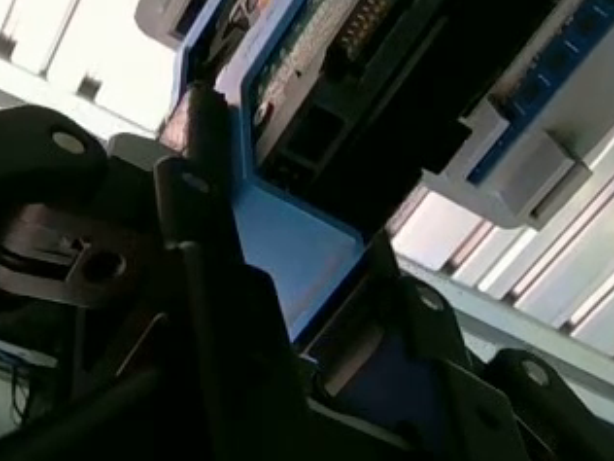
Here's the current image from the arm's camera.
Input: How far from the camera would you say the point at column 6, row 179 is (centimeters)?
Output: About 9.3 cm.
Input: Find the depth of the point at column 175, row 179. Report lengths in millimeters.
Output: Its depth is about 112 mm.
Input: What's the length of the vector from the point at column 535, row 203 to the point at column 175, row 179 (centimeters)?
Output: Straight line: 26.2 cm.
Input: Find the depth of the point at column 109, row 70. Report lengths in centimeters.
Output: Approximately 32.7 cm.
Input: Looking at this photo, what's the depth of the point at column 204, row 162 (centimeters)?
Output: I'd say 12.9 cm.
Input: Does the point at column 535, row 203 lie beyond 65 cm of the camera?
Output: no
